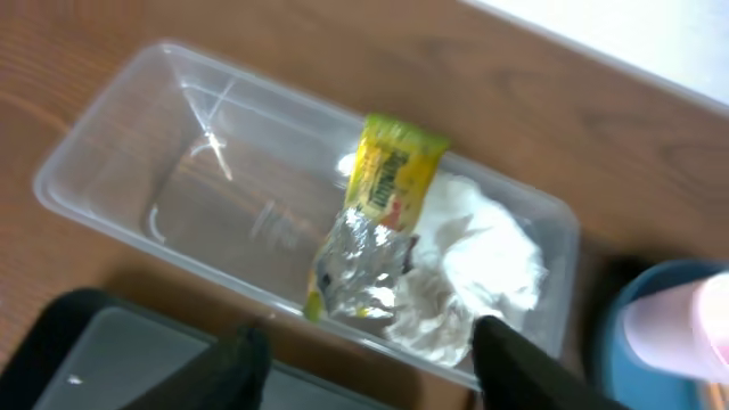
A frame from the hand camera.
### Must the end effector translate rightward to align with the crumpled paper at (478, 269)?
Yes.

### How far laterally do the gripper fingers have to travel to be aligned with the foil wrapper at (370, 227)?
Right by 0.1 in.

### How far should the end effector advance along its axis to be level with the crumpled paper at (478, 269)?
5.8 in.

### Forward gap along the approach axis between gripper tips and the foil wrapper at (370, 227)?
5.6 in.

